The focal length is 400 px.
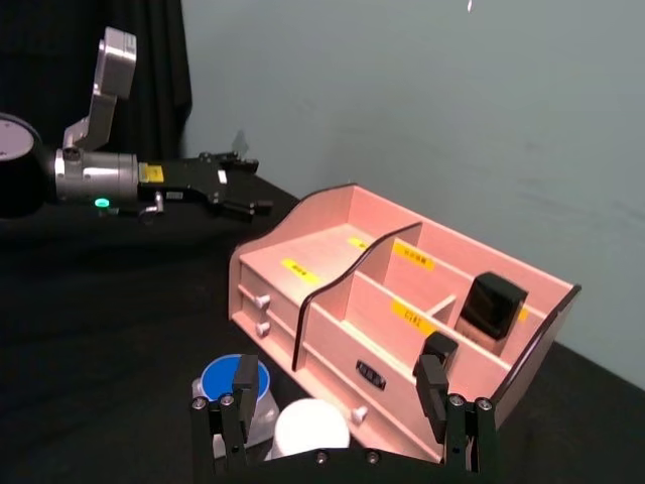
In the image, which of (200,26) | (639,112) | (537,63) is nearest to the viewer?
(639,112)

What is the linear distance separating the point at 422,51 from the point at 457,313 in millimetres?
374

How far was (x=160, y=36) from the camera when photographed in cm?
92.8

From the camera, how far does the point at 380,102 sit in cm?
61.9

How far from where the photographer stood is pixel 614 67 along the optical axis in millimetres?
405

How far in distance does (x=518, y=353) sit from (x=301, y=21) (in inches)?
24.90

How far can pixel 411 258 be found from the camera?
40.7 centimetres

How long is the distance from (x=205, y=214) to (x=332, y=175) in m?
0.238

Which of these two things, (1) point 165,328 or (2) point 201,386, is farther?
(1) point 165,328

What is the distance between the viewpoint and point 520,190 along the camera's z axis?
502 mm

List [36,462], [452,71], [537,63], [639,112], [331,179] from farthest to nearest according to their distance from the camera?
[331,179] → [452,71] → [537,63] → [639,112] → [36,462]

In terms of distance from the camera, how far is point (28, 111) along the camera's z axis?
0.809 meters

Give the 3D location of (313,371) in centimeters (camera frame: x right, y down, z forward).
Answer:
(-0.6, 12.6, 38.6)

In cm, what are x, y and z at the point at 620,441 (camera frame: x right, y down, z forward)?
(28.8, 19.1, 37.8)

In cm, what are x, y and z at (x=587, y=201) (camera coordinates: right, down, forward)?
(30.7, -4.7, 45.2)

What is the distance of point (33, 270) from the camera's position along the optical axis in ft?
1.592

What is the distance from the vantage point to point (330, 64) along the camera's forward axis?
0.673m

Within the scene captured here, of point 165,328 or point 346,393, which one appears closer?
point 346,393

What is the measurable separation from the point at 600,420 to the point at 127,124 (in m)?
1.079

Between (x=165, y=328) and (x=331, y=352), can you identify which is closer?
(x=331, y=352)

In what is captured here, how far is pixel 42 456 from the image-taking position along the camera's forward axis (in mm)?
297

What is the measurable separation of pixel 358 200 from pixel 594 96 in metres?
0.281

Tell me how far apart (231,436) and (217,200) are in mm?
350
